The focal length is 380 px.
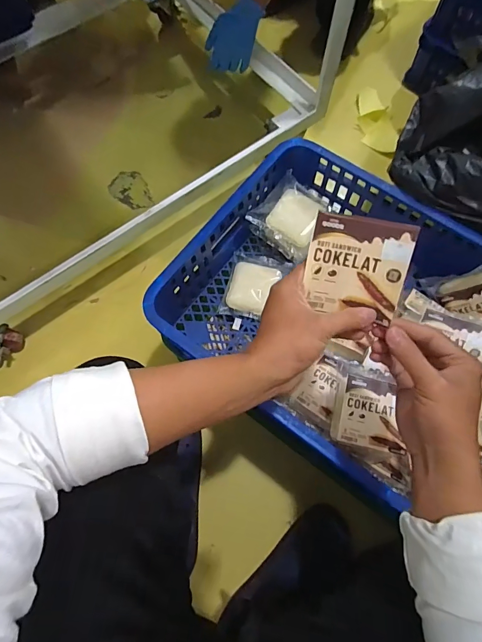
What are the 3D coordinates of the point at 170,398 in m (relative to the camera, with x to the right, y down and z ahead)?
(-0.056, 0.062, 0.301)

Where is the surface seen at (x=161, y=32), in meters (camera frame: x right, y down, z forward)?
(-0.240, -0.868, 1.128)

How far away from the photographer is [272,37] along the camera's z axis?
111.0cm

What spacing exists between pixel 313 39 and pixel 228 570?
52.53 inches

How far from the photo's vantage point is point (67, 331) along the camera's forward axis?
814 mm

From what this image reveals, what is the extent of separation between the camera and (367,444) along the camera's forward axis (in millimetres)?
483

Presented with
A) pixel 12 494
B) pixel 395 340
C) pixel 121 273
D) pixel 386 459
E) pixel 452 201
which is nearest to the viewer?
pixel 12 494

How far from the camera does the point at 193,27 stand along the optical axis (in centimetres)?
113.6

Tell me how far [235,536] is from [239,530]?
1.1cm

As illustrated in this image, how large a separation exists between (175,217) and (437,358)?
2.138 ft

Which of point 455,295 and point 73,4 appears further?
point 73,4

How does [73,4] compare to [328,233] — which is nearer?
[328,233]

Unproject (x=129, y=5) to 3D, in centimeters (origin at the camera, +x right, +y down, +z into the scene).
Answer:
(-33.3, -94.5, 112.3)

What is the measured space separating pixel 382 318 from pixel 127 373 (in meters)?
0.23

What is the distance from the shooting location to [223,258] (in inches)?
27.37

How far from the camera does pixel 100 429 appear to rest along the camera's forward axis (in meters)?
0.29

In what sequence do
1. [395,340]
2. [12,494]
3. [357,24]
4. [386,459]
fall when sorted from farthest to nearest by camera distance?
[357,24] > [386,459] > [395,340] > [12,494]

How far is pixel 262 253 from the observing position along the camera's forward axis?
0.72 metres

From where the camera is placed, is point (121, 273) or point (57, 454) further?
point (121, 273)

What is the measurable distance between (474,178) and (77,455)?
24.93 inches

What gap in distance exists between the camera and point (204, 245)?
600 millimetres

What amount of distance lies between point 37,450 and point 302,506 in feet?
1.95

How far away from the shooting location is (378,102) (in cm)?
101.9
